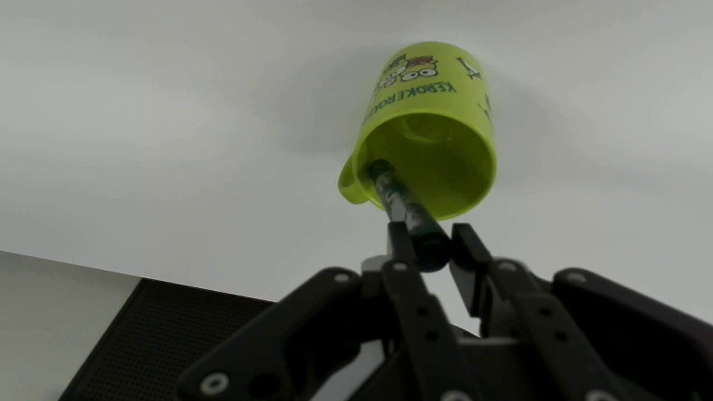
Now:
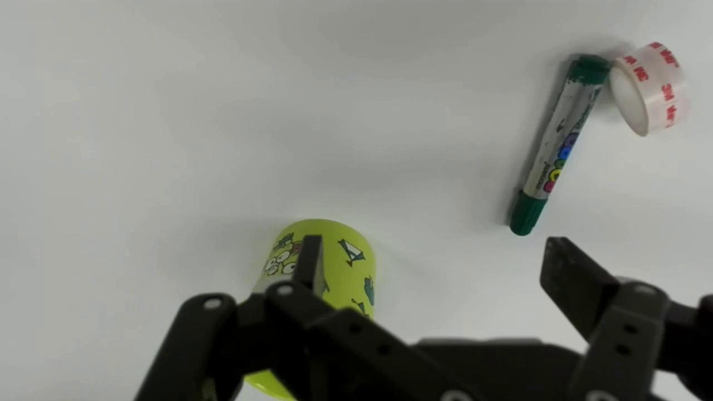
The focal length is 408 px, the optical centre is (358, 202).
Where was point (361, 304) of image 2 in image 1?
[485, 112]
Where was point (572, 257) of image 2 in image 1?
on the gripper
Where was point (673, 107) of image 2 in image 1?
out of view
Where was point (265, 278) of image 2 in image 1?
[383, 91]
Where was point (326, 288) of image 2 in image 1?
[452, 90]
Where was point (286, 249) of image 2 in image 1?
[401, 66]
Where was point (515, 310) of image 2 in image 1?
[637, 149]
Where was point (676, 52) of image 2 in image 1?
out of view
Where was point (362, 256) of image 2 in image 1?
[479, 75]
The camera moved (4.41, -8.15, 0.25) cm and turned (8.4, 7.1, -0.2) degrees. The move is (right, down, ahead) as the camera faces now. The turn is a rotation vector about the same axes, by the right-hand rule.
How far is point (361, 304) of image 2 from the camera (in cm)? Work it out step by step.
In image 1: (485, 112)
Lens distortion: small
Corrected for the turn = (485, 112) rotated by (-8.4, -7.1, 0.2) degrees = (429, 175)
Disparity in y = 175 - 304 = -129 px
Pixels from centre = 175 - 202 = -27 px
Depth = (focal length × move down - pixels from centre × move ahead) / disparity = (408 × (-8.15) - (-27) × 0.25) / (-129) = (-3325.2 - (-6.75)) / (-129) = -3318.45 / (-129) = 25.7 cm
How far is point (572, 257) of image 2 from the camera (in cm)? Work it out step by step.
In image 1: it moves with the camera, so can't triangulate
Depth by eye ≈ 13.9 cm
